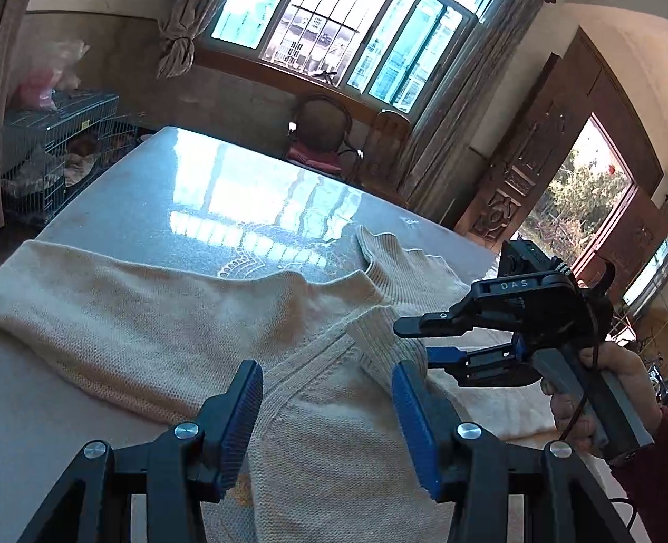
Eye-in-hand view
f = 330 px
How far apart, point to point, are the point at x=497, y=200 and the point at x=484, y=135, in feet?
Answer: 2.0 ft
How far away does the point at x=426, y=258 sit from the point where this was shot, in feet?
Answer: 1.8 ft
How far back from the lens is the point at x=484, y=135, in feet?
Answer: 7.7 ft
